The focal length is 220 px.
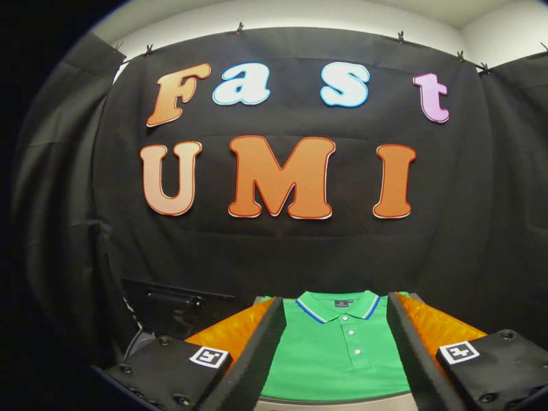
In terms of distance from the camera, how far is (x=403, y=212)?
0.735m

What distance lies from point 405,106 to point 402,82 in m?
0.147

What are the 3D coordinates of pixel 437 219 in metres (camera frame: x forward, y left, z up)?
(0.717, -0.650, -0.069)

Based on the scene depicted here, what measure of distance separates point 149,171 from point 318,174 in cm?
70.2

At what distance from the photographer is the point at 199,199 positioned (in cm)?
80.8

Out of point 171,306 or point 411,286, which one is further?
point 411,286

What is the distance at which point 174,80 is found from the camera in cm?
77.9

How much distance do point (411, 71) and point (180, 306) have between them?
1.310 meters

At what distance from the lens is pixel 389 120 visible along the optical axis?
2.329 feet

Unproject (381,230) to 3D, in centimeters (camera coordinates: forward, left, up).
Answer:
(75.5, -39.5, -11.3)

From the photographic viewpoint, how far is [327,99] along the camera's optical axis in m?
0.734

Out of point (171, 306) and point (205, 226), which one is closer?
point (171, 306)

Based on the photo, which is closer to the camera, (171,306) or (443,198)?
(171,306)

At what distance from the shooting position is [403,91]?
0.691 meters

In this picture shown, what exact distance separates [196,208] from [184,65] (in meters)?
0.773

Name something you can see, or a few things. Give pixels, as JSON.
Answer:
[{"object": "green polo shirt", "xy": [336, 357]}]

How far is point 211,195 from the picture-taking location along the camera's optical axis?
0.802 m

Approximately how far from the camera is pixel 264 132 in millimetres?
764
